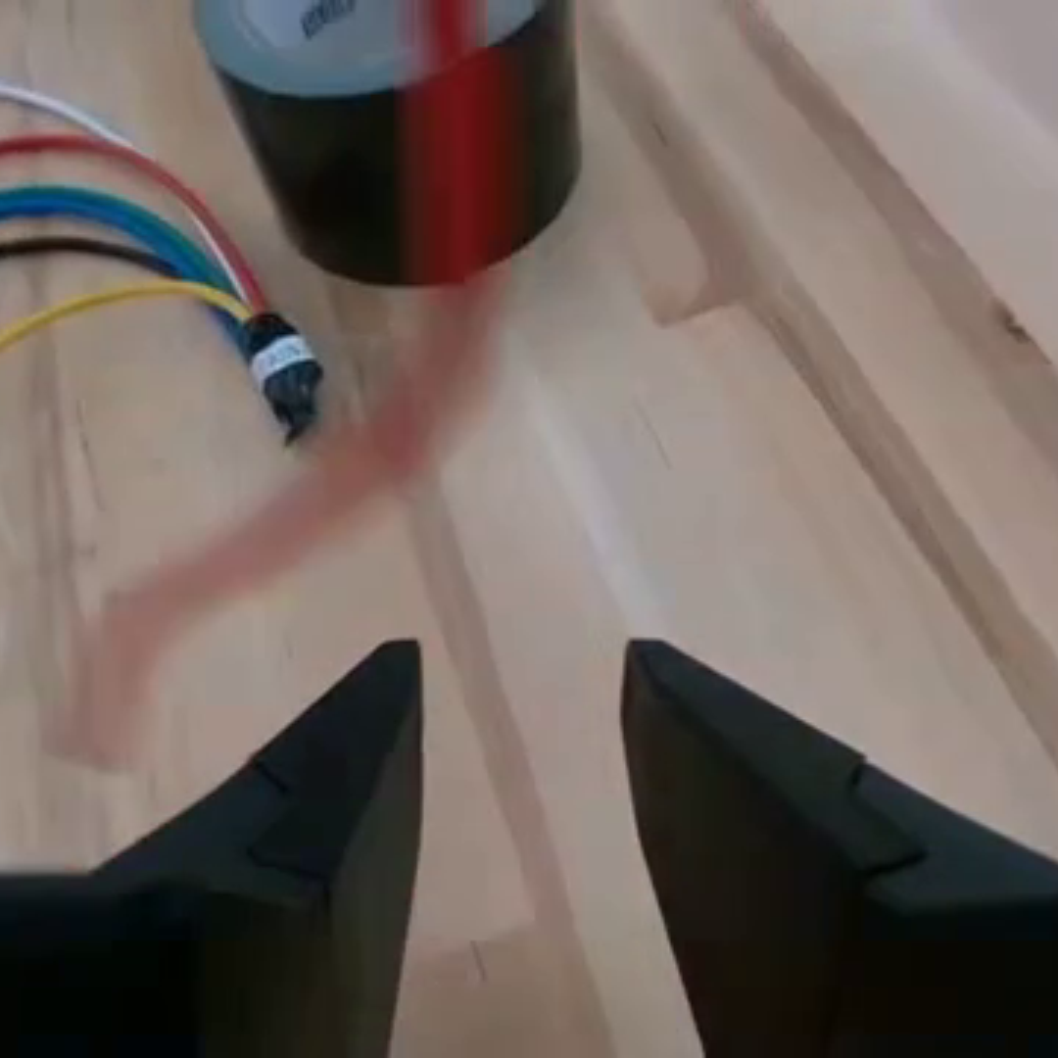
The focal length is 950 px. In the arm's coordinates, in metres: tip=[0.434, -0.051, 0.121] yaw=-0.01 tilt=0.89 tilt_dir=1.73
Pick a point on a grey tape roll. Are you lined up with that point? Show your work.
Grey tape roll: pixel (312, 57)
Going straight down, the gripper lands at: (595, 866)
Offset right in the image: about -0.053 m
Offset up in the image: about 0.190 m
Image right, in the arm's axes = (cos(yaw), sin(yaw)) = (cos(-0.01), sin(-0.01)) = (1.000, -0.010)
Image up, in the arm's axes = (-sin(yaw), cos(yaw)) = (0.010, 1.000)
Move = offset right * image right + offset up * image up = -0.053 * (1.000, -0.010) + 0.190 * (0.010, 1.000) = (-0.051, 0.191) m
Goal = tip + move = (0.434, -0.051) + (-0.051, 0.191) = (0.383, 0.140) m
Length of the move = sqrt((-0.051)^2 + 0.191^2) = 0.198 m
Lined up (within 0.02 m)? 0.198 >= 0.02, so no
